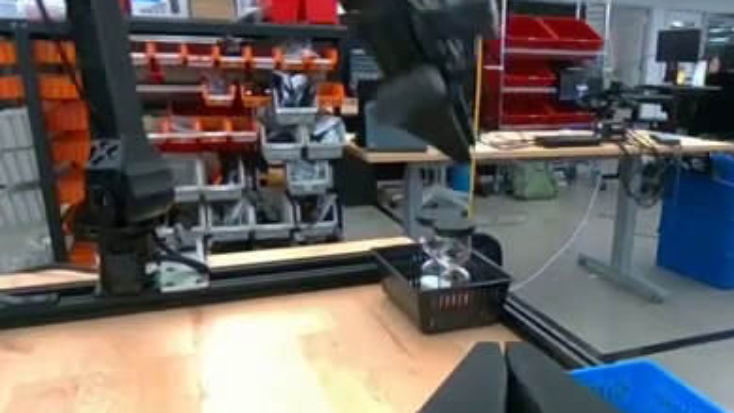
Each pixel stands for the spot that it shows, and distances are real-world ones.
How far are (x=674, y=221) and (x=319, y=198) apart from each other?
6.633 ft

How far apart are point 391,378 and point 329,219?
1940mm

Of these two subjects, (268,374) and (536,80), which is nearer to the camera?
(268,374)

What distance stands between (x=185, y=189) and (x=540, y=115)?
3.214 meters

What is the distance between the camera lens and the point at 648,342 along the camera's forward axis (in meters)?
2.411

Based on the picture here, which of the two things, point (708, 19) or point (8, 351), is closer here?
point (8, 351)

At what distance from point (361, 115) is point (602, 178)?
3.032 meters

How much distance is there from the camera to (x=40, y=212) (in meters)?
2.591

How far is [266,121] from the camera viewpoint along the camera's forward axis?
91.13 inches

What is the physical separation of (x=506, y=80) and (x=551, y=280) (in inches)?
85.89

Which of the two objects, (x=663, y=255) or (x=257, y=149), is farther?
(x=663, y=255)

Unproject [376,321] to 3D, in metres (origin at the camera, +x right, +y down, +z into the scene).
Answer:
(0.011, 0.122, 0.639)

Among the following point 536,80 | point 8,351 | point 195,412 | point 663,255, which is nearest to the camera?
point 195,412

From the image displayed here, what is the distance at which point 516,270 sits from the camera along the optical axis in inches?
130.43

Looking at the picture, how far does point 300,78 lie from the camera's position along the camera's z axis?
2.304 meters

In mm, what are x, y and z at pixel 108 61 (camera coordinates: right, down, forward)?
(-245, -138, 632)

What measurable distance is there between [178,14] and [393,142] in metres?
0.857

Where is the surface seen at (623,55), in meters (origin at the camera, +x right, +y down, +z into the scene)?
(2.259, -1.328, 5.239)

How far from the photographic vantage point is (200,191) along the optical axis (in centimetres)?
228.4

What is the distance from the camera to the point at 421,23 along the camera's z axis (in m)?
0.518

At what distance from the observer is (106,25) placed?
2.062 feet

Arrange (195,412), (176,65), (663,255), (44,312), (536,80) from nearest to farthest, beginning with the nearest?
(195,412) → (44,312) → (176,65) → (663,255) → (536,80)

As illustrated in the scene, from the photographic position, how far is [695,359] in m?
2.248
